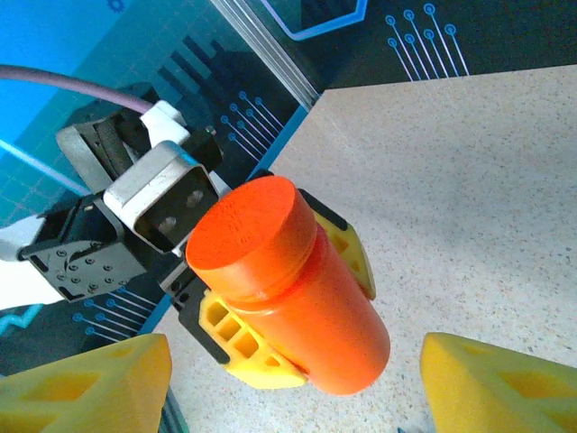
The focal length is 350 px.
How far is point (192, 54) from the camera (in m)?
0.753
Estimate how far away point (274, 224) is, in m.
0.115
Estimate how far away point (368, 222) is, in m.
0.531
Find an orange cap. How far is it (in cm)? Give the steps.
Location: (253, 241)
Edge pixels: (210, 287), (301, 196)
Size in pixels = √((301 − 210)² + (287 − 196)²) = 129 px
Real size ≈ 4.4 cm
Distance = focal length × real size ÷ size in pixels = 350 × 4.4 ÷ 129 = 11.9 cm
